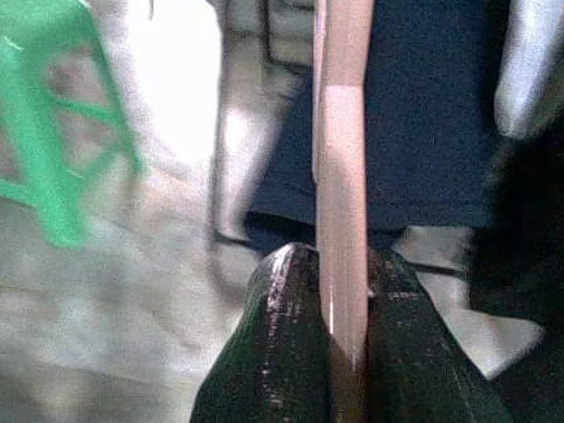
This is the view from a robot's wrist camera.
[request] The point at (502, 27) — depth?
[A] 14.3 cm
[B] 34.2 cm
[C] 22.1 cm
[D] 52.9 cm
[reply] B
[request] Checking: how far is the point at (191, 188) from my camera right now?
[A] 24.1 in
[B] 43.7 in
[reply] B
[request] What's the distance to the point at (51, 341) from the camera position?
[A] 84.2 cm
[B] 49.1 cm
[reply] A
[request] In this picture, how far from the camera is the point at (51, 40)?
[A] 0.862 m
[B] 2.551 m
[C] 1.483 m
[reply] A
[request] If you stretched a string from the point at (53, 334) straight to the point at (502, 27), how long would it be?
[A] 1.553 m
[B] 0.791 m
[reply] B
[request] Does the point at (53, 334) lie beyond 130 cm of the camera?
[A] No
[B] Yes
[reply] A
